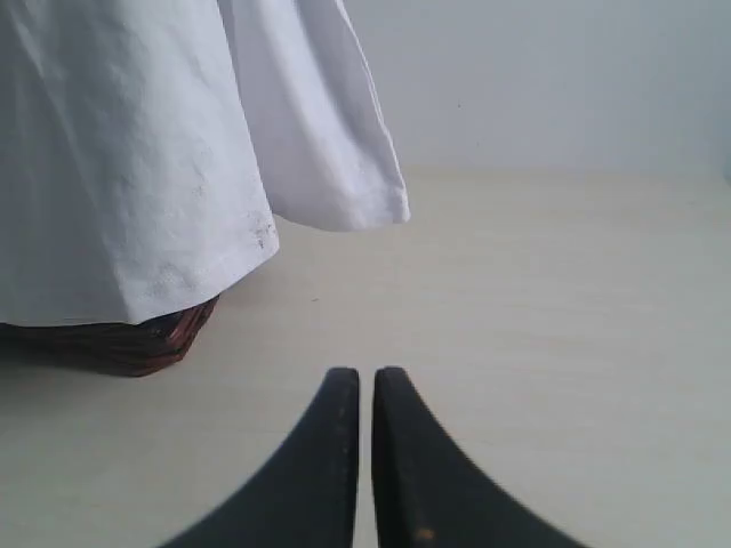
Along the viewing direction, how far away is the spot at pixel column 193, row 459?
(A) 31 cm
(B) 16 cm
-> (A) 31 cm
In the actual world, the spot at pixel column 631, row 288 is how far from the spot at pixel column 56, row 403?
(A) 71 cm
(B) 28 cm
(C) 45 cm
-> (C) 45 cm
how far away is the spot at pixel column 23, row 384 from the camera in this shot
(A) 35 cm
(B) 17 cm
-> (A) 35 cm
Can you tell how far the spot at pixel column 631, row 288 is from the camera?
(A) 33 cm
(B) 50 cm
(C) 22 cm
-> (B) 50 cm
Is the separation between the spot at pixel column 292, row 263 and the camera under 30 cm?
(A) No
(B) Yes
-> (A) No
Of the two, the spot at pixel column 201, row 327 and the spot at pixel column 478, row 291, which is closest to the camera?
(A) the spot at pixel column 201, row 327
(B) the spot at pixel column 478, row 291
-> (A) the spot at pixel column 201, row 327
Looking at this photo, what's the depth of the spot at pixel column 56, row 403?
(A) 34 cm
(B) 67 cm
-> (A) 34 cm
